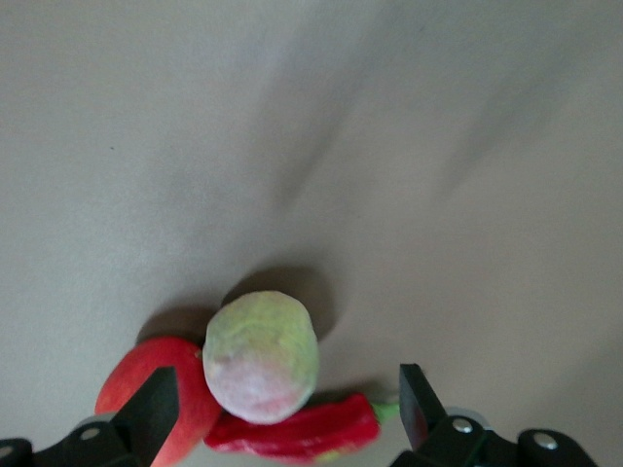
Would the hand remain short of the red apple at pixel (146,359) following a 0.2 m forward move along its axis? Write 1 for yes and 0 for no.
0
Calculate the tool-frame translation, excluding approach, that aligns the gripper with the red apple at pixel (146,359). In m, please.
Left by 0.091 m and down by 0.024 m
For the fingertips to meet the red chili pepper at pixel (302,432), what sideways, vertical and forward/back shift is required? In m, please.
Right by 0.003 m, down by 0.106 m and forward by 0.113 m
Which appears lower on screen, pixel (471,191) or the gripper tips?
The gripper tips
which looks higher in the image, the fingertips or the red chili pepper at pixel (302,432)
The fingertips
